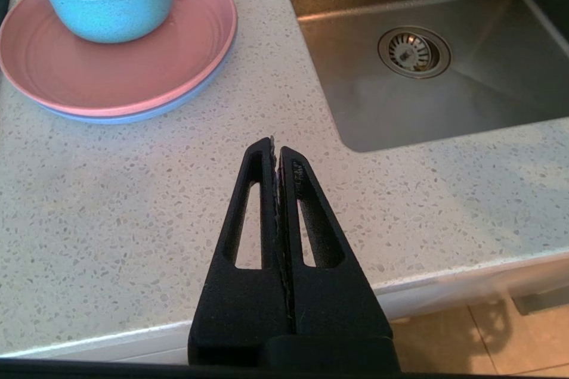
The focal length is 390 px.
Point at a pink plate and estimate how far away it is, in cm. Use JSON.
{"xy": [89, 78], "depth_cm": 34.6}
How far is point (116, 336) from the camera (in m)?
0.247
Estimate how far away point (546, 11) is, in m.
0.640
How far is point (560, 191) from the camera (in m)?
0.274
